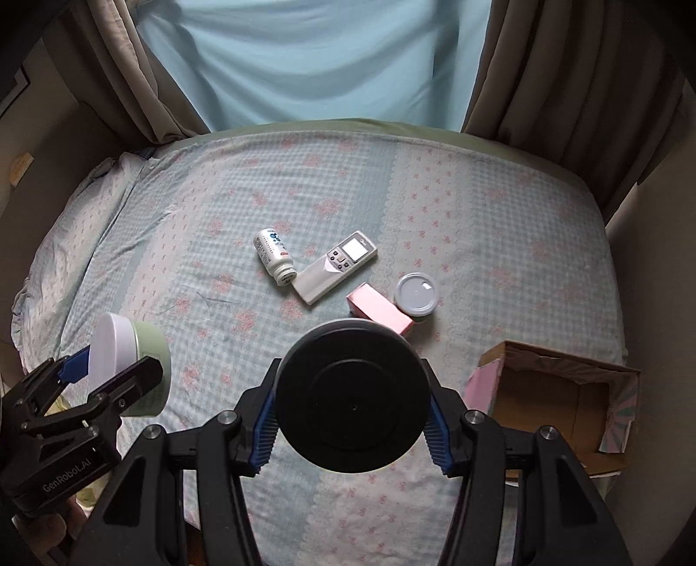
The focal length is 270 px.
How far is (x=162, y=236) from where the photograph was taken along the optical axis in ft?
1.851

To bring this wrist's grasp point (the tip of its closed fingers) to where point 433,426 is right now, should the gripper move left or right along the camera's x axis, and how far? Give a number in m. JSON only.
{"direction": "right", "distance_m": 0.026}

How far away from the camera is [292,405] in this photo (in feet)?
0.249

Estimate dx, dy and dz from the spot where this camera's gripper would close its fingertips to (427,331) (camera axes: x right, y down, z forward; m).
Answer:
(0.122, 0.016, 0.278)

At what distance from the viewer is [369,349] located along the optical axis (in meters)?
0.078

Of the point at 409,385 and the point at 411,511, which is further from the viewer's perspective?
the point at 411,511

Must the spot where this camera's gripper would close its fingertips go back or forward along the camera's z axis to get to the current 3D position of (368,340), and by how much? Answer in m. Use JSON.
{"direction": "back", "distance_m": 0.050}

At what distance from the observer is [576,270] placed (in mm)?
402

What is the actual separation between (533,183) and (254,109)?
3.345 feet

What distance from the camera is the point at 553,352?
0.273 m

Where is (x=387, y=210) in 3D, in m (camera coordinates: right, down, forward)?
(0.076, -0.170, 0.499)

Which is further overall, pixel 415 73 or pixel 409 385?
pixel 415 73

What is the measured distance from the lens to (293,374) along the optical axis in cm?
7.7

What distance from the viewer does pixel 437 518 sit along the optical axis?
28.7 centimetres

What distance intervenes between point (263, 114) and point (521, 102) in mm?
926

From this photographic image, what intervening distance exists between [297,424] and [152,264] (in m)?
0.669

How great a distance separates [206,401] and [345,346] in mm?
441

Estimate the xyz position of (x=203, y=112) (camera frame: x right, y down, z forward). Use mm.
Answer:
(-651, -829, 850)

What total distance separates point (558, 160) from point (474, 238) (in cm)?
50.8

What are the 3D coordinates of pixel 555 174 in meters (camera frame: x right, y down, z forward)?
(0.552, -0.328, 0.496)

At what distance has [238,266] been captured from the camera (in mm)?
492

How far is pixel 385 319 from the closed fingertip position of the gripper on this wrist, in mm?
253

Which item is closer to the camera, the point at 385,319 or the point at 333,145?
the point at 385,319

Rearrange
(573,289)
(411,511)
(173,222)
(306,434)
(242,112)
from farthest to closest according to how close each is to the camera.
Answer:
(242,112), (173,222), (573,289), (411,511), (306,434)

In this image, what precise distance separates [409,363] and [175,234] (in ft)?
2.241

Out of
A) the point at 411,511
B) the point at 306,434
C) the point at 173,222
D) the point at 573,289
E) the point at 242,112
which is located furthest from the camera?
the point at 242,112

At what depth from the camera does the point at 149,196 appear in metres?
0.643
